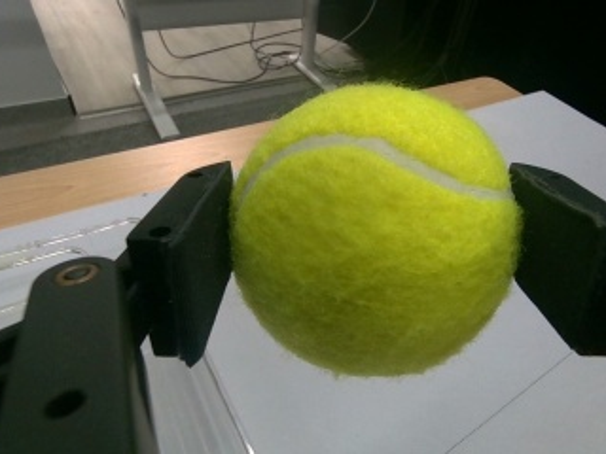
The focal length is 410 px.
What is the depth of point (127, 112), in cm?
169.2
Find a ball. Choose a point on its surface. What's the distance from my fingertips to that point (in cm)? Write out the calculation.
Where the fingertips would meet: pixel (360, 209), depth ≈ 10.8 cm
Ball: pixel (375, 227), depth ≈ 8.0 cm
Ahead = object depth − fingertip depth = 8.0 − 10.8 = -2.8 cm
Right of the fingertips ≈ 0.2 cm
Down from the fingertips ≈ 0.5 cm
Distance = √(ahead² + right² + down²) = √((-2.8)² + 0.2² + 0.5²) = 2.9 cm
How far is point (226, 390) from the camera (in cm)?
24.9
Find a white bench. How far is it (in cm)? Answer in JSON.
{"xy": [548, 150], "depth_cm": 52.0}
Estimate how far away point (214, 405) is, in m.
0.24
